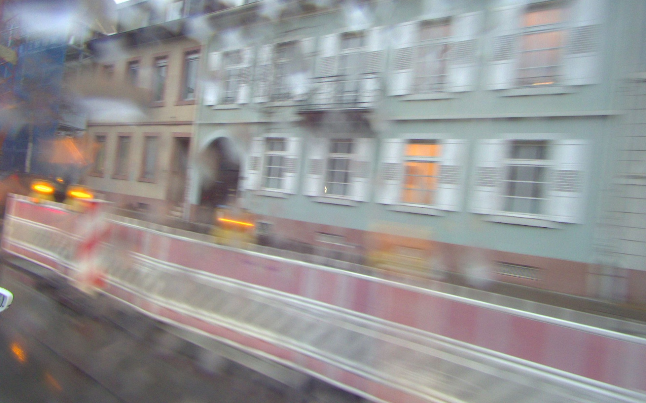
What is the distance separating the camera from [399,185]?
10187mm

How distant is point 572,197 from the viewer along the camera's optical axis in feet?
26.7

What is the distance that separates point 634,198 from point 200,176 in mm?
14419

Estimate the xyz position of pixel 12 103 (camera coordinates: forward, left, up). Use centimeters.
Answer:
(1272, 1195, 395)

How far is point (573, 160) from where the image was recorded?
322 inches

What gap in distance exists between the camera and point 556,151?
8.34 meters

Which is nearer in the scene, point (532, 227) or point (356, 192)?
point (532, 227)

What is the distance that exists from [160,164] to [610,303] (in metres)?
16.8

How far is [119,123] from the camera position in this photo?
1741 centimetres

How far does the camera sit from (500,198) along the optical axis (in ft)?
29.2

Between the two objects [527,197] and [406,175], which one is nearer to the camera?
[527,197]

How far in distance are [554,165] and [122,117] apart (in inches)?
745

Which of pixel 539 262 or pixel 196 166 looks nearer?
pixel 539 262

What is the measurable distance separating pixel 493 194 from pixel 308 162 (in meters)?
5.98

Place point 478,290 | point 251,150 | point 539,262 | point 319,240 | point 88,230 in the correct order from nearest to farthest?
point 88,230, point 478,290, point 539,262, point 319,240, point 251,150

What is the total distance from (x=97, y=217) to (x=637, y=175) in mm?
10564

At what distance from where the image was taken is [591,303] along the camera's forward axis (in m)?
7.49

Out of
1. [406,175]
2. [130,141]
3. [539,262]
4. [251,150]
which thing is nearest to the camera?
[539,262]

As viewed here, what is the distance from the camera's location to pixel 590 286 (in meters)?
7.89

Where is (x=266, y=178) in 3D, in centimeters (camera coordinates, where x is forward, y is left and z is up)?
(1286, 222, 122)

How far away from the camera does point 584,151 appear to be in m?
8.05

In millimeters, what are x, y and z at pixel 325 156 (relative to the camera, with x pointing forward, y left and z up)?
(11495, -46, 1808)

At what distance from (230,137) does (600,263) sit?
41.1ft
